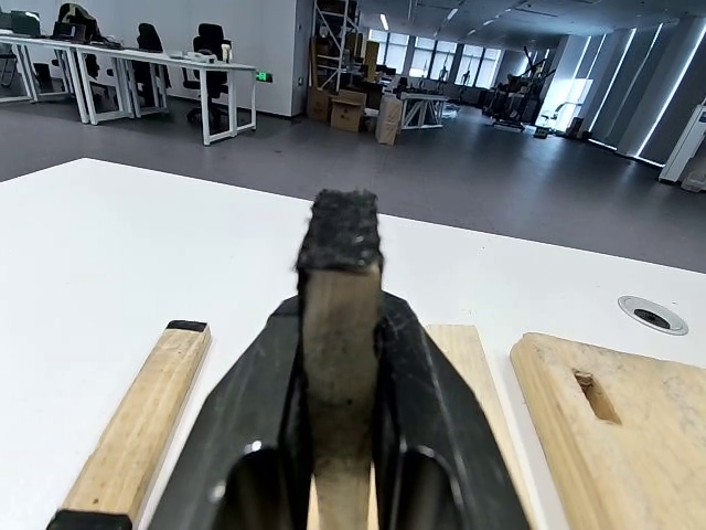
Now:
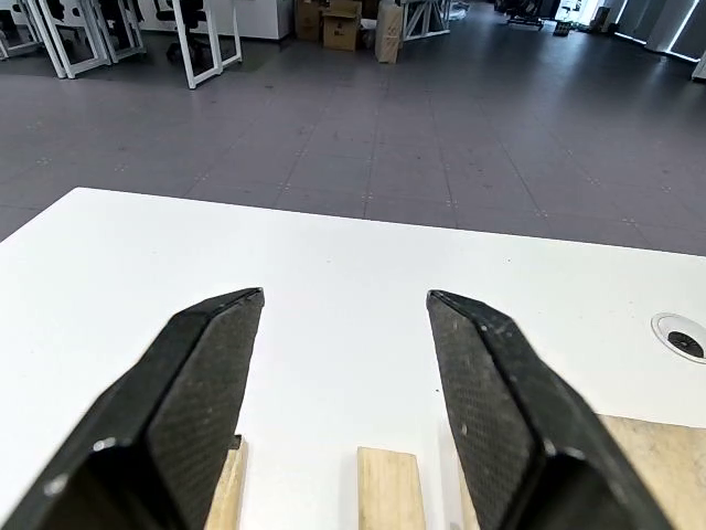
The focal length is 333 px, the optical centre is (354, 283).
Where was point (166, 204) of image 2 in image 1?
[166, 179]
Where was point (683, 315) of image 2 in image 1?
[648, 299]
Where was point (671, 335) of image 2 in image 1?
[637, 311]
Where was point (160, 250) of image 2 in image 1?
[153, 205]
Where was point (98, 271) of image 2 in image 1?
[90, 212]
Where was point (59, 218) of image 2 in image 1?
[62, 176]
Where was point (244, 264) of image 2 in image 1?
[232, 223]
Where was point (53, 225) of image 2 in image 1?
[55, 180]
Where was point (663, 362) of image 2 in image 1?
[630, 329]
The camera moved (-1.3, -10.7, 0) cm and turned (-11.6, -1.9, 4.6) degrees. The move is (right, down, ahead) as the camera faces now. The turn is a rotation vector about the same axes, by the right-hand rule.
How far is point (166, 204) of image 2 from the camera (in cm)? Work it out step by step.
Match in image 1: (166, 179)
Lens distortion: small
With the camera's turn undone = (166, 179) rotated by (11.6, 1.9, -4.6) degrees = (154, 119)
Shift in y = 119 - 204 = -85 px
Pixels from centre = 119 - 283 = -164 px
Depth = (focal length · move down - pixels from centre · move ahead) / shift = (333 · (-10.7) - (-164) · 0) / (-85) = (-3563.1 - 0) / (-85) = -3563.1 / (-85) = 41.9 cm
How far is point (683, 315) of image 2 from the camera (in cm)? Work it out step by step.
Match in image 1: (648, 299)
Lens distortion: small
With the camera's turn undone = (648, 299) rotated by (11.6, 1.9, -4.6) degrees = (672, 205)
Shift in y = 205 - 315 = -110 px
Pixels from centre = 205 - 283 = -78 px
Depth = (focal length · move down - pixels from centre · move ahead) / shift = (333 · (-10.7) - (-78) · 0) / (-110) = (-3563.1 - 0) / (-110) = -3563.1 / (-110) = 32.4 cm
